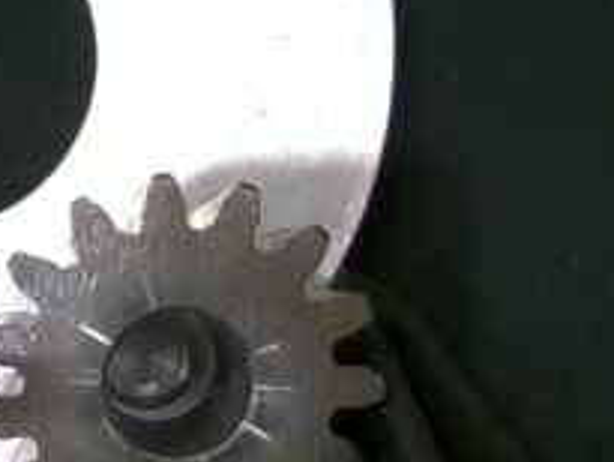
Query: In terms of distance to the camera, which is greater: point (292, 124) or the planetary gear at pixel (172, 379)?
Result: point (292, 124)
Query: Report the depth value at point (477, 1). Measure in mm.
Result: 160
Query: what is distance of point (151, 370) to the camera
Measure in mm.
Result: 99
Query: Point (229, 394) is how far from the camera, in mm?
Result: 99
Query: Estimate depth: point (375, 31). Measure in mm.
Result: 150
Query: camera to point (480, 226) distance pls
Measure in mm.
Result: 159
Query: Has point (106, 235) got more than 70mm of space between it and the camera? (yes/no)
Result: yes
